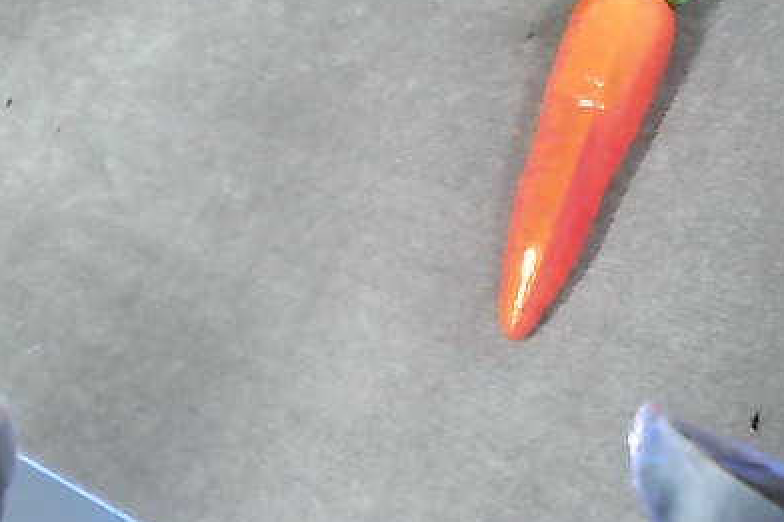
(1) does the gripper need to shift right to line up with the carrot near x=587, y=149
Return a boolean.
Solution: true
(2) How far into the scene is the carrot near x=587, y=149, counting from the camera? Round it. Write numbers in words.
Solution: thirty-three centimetres
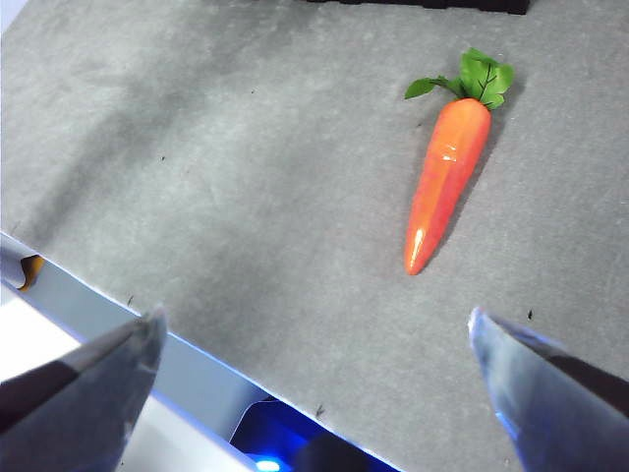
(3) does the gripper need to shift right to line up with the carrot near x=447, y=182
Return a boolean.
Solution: true
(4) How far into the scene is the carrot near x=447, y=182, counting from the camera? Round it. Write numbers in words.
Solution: thirty-three centimetres
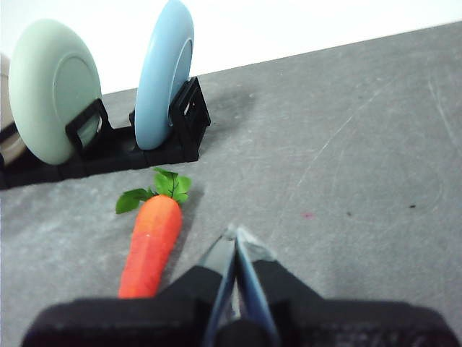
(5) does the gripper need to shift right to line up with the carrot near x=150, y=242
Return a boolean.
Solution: false
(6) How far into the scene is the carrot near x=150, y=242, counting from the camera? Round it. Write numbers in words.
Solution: twenty-eight centimetres
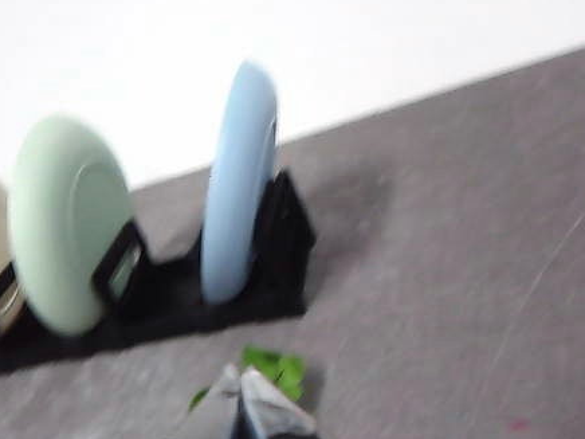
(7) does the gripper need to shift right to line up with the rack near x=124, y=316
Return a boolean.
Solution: false
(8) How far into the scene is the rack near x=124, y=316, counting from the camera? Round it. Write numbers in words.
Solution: fifty-five centimetres
